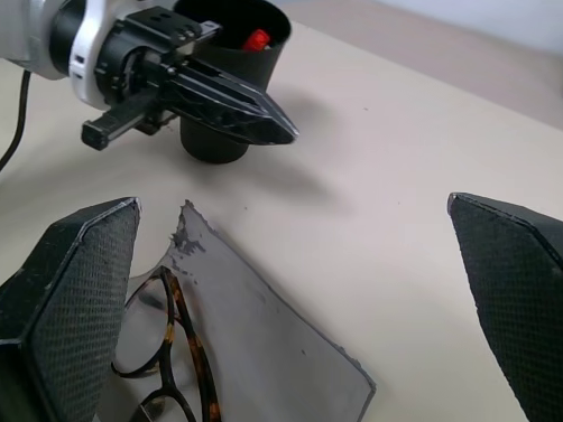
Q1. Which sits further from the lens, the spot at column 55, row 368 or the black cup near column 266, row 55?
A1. The black cup near column 266, row 55.

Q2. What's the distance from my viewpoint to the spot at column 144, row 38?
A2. 21.1cm.

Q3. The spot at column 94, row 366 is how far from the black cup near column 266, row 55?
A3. 24.7cm.

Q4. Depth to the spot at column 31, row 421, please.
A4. 5.9cm.

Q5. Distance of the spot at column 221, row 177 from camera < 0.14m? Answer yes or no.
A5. No.

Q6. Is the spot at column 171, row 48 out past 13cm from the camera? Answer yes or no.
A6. Yes.

